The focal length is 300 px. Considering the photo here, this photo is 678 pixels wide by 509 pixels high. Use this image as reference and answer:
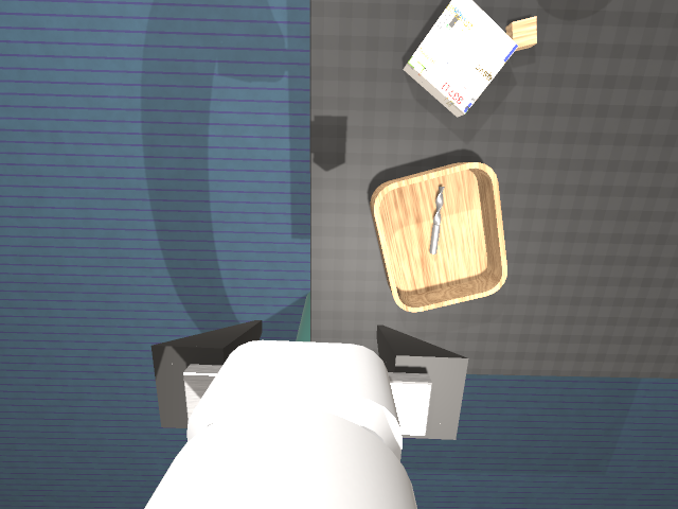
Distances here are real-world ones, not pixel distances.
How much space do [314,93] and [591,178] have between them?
0.357 metres

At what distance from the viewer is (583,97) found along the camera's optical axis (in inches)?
13.62

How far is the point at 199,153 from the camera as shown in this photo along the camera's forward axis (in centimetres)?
107.6

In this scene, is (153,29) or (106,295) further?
(106,295)

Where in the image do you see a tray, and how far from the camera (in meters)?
[460, 237], 0.390 meters

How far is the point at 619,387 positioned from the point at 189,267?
1.984 meters

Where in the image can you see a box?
[460, 55]

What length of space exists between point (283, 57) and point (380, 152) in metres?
0.855

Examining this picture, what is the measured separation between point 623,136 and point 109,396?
1.909 m

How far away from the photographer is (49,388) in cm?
136.5

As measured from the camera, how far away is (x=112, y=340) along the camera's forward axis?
1.295m

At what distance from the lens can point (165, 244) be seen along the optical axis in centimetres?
117.3

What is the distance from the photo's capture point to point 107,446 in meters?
1.464

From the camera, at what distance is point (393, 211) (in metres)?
0.380

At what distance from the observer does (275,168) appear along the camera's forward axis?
1092 mm

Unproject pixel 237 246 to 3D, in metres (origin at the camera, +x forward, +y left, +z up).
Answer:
(1.176, 0.399, 0.031)

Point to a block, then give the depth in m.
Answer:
[523, 32], 0.317 m

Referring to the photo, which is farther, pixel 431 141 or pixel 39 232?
pixel 39 232

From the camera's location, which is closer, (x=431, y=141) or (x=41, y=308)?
(x=431, y=141)

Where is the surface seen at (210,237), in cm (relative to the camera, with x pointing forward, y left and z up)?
(116.5, 50.3, 6.8)
